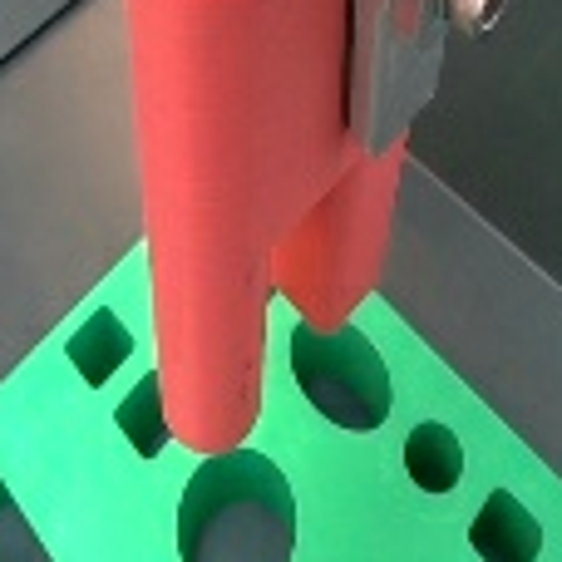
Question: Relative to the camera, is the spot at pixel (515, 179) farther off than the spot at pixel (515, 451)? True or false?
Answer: True

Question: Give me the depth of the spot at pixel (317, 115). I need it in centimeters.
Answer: Its depth is about 12.7cm.

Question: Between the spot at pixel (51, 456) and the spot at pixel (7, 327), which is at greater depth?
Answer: I think the spot at pixel (7, 327).

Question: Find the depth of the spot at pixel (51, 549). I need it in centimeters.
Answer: 34.0cm, roughly.

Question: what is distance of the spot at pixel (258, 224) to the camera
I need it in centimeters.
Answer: I'd estimate 13.0cm.

